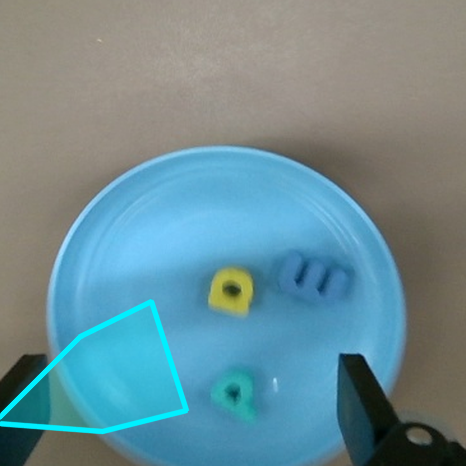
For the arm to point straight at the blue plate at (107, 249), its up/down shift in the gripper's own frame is 0.01 meters up.
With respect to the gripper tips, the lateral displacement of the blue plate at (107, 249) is 0.06 meters left.
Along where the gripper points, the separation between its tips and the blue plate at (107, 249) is 0.12 meters.
